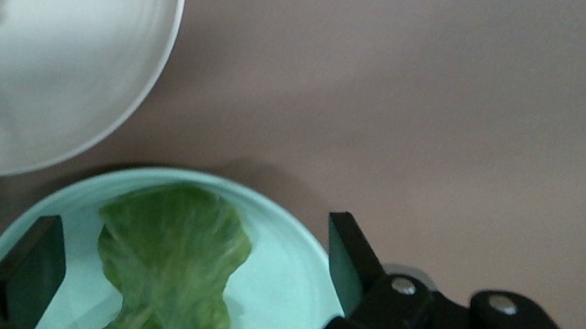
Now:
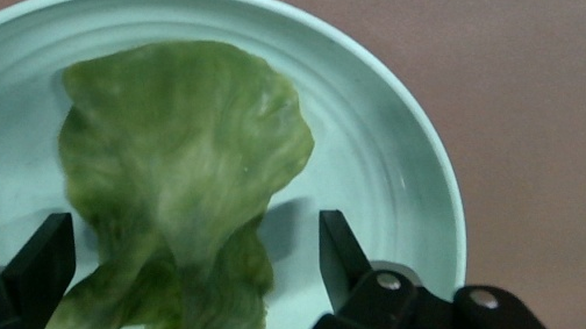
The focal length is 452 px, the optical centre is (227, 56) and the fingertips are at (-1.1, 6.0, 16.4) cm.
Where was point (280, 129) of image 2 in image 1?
[228, 239]
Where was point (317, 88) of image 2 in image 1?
[254, 210]
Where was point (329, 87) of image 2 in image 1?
[257, 214]
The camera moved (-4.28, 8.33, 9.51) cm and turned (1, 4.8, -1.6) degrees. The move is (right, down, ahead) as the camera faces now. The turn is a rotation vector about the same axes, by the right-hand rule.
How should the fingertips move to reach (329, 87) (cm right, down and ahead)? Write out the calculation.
Match in image 1: (257, 214)
Lens distortion: small
With the camera's turn undone = (257, 214) rotated by (-1, -4.8, 1.6) degrees = (215, 223)
Disparity in y = 223 - 87 = 136 px
Pixels from centre = 223 - 56 = 167 px
Depth = (focal length × move down - pixels from centre × move ahead) / disparity = (452 × 8.33 - 167 × 9.51) / 136 = (3765.16 - 1588.17) / 136 = 2176.99 / 136 = 16.0 cm
Right of the camera = (x - centre x) × depth / focal length = (329 - 227) × 16.0 / 452 = 3.6 cm
Down from the camera = (y - centre y) × depth / focal length = (87 - 56) × 16.0 / 452 = 1.1 cm
Offset = (right, down, depth) - fingertips = (3.6, 1.1, 16.0) - (-1.1, 6.0, 16.4) = (4.7, -4.9, -0.4) cm
Is that point where the fingertips would close? no
